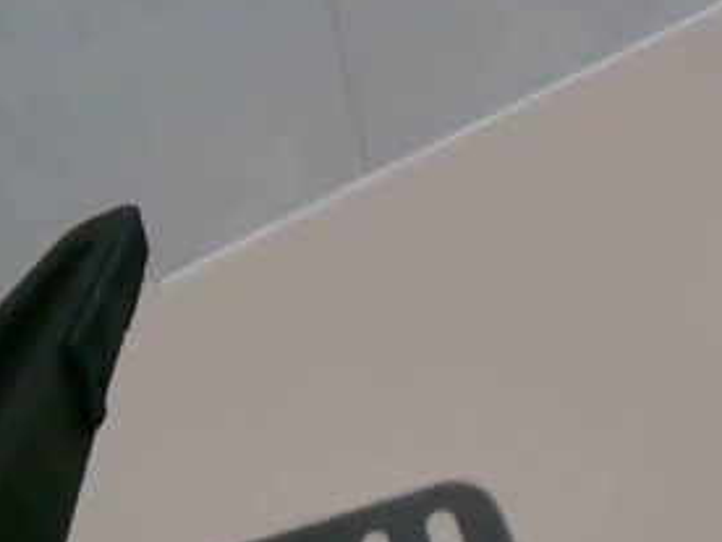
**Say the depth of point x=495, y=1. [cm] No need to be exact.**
The depth is 60 cm.

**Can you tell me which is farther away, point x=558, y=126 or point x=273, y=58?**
Point x=558, y=126 lies farther out.

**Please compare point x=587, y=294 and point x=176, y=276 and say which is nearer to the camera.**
Point x=587, y=294, it seems.

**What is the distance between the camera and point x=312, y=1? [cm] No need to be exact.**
Roughly 53 cm from the viewpoint.

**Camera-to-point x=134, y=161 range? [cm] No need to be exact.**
Looks like 51 cm.

